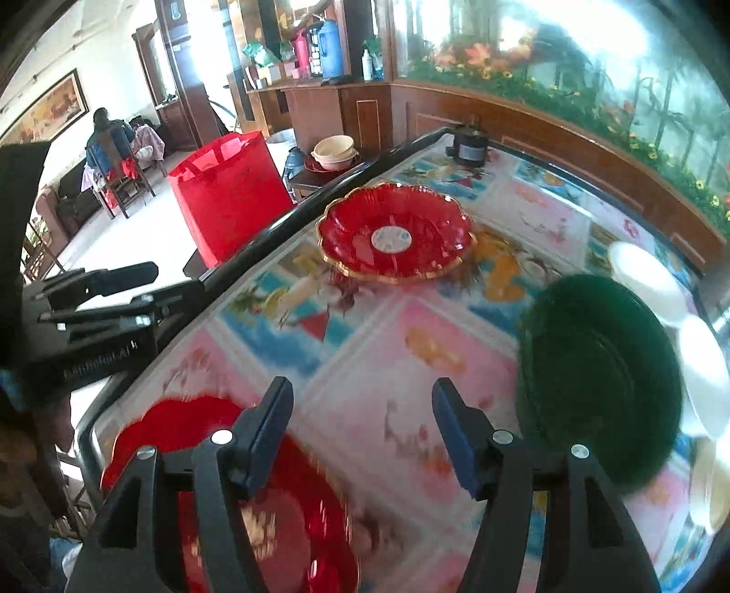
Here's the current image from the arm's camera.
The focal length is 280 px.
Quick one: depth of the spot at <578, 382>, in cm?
18.3 centimeters
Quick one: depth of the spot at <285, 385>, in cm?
10.4 centimeters
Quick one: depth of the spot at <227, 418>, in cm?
15.8 centimeters
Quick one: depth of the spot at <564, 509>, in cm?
4.3 centimeters
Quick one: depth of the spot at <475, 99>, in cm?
82.1 centimeters
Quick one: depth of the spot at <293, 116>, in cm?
127.2 centimeters
